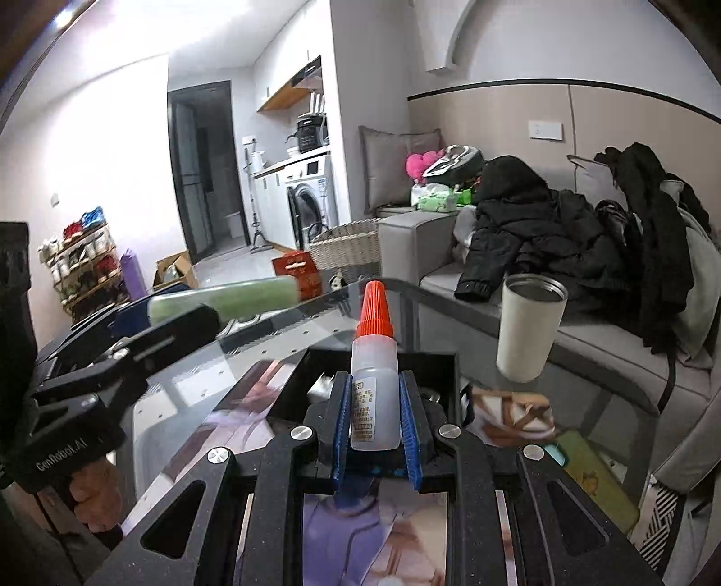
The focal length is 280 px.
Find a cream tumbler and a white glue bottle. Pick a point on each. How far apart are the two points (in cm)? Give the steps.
Cream tumbler: at (531, 324), depth ≈ 27.9 cm
White glue bottle: at (374, 363), depth ≈ 11.3 cm
Gap across the image ≈ 18.0 cm
Depth gap = 27.9 − 11.3 = 16.6 cm
Straight-line distance = √(gap across the image² + depth gap²) = √(18.0² + 16.6²) = 24.5 cm
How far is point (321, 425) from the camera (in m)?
0.085
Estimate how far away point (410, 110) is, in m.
1.409
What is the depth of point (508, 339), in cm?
32.1
